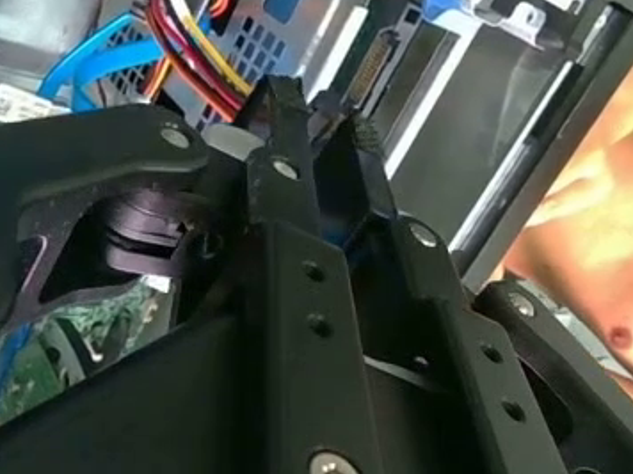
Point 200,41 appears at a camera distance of 15.6 centimeters.
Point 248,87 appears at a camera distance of 15.5 centimeters.
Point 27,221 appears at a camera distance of 8.1 centimeters.
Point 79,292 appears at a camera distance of 10.2 centimeters.
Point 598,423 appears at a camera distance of 10.5 centimeters.
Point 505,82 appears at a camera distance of 25.6 centimeters.
